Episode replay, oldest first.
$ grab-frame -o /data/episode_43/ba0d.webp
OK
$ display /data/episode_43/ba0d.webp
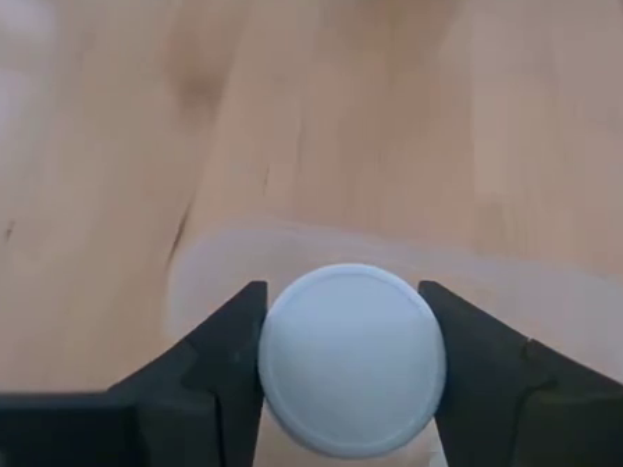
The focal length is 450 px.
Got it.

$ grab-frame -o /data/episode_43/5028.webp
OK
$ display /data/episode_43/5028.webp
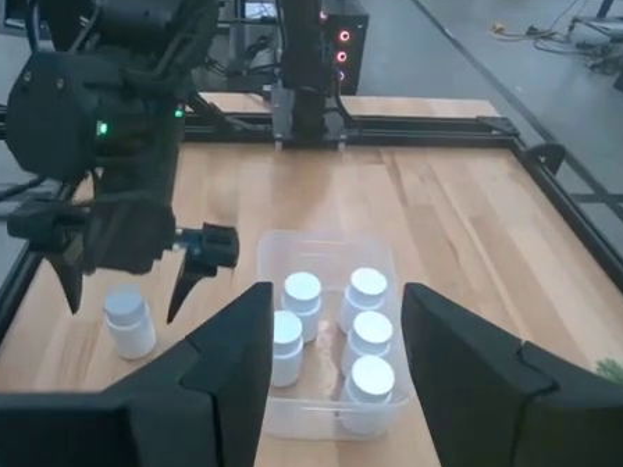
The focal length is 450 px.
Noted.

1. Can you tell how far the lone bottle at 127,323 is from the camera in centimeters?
41.0
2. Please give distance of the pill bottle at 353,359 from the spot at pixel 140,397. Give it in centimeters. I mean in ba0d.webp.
3.9
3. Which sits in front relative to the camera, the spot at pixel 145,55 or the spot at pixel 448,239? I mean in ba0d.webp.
spot at pixel 448,239
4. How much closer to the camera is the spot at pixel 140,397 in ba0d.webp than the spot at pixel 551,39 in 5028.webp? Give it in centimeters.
414.0
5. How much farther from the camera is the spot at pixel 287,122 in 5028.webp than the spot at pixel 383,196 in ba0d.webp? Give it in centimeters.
52.5
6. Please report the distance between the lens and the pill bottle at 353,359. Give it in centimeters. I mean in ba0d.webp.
8.2
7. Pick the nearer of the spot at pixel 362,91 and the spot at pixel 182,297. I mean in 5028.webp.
spot at pixel 182,297
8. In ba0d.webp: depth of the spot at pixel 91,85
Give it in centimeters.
26.7
